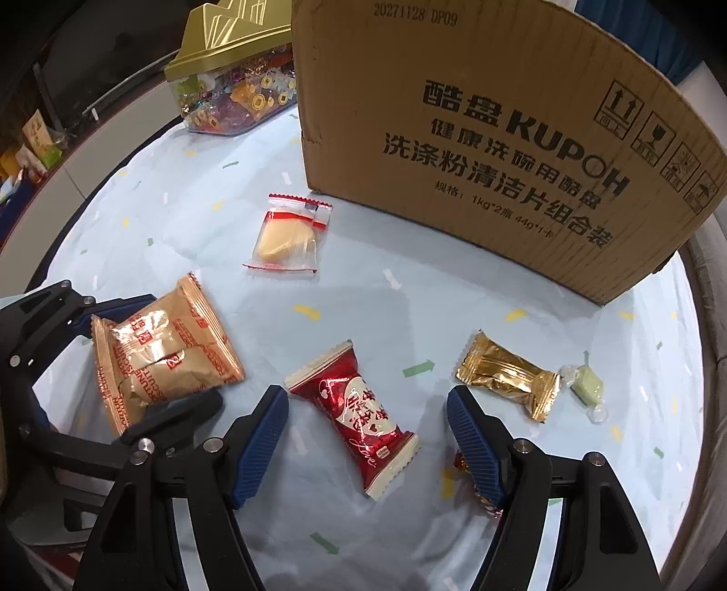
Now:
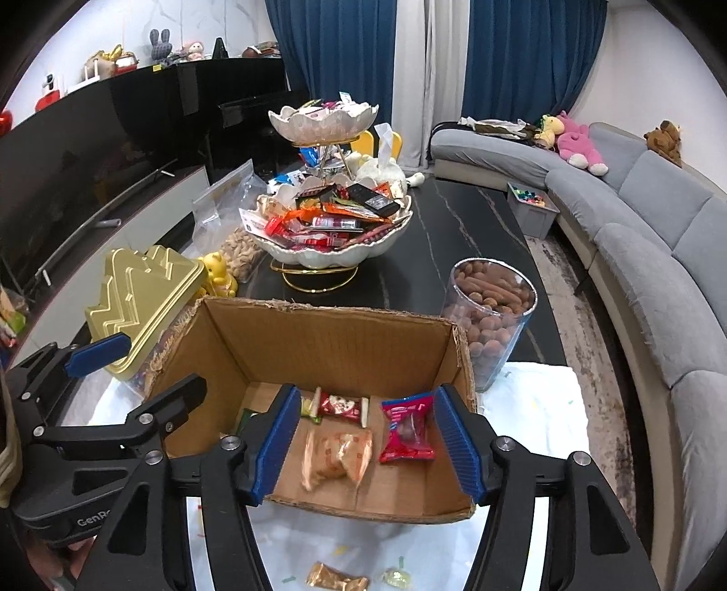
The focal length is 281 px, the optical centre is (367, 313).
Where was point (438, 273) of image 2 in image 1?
hidden
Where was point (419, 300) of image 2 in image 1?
hidden
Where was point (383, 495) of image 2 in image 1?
hidden
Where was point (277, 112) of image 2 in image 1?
out of view
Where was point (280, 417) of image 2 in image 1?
on the gripper
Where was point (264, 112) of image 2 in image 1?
out of view
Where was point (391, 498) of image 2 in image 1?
hidden
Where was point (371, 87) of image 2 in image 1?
out of view
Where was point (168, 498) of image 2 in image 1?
on the gripper
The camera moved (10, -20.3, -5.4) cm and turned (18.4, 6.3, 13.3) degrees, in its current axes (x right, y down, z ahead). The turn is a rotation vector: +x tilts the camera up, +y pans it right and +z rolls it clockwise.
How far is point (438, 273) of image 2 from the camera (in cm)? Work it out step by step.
Same point in image 1: hidden, so can't triangulate
Depth by eye ≈ 50.2 cm
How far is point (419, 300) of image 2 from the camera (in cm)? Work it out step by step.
Same point in image 1: hidden, so can't triangulate
Depth by eye ≈ 45.1 cm
